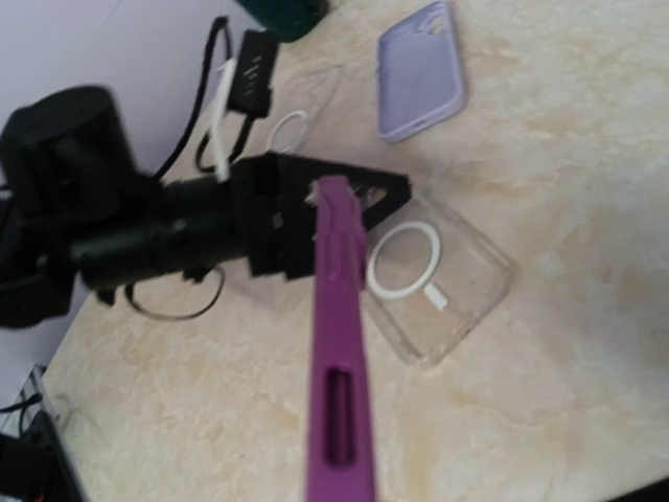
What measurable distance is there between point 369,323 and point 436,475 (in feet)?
0.359

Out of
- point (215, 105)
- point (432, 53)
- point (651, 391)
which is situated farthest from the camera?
point (432, 53)

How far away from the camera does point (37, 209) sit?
0.277 m

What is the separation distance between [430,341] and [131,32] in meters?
0.604

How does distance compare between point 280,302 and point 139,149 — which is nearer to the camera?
point 280,302

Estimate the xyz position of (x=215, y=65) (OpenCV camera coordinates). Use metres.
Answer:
(-0.168, -0.274, 0.754)

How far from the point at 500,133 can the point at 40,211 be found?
29.1cm

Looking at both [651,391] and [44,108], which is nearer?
[651,391]

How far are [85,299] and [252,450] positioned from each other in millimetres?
439

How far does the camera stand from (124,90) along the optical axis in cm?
68.6

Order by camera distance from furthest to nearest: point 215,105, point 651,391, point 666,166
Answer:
point 215,105
point 666,166
point 651,391

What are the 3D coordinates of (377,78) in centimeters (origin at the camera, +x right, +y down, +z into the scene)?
(4.2, -15.0, 45.0)

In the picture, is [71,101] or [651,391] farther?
[71,101]

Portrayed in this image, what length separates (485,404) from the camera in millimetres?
259

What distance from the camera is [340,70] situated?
0.525 meters

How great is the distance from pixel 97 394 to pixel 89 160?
0.355m

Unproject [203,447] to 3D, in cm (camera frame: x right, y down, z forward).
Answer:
(-9.4, 14.6, 38.0)

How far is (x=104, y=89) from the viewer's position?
0.276 meters

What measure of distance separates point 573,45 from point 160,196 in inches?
11.54

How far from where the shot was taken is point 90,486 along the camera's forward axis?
45.4cm

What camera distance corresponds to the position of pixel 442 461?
0.258 m

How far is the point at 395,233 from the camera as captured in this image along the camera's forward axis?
1.185 ft

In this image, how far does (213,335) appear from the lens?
0.441 meters
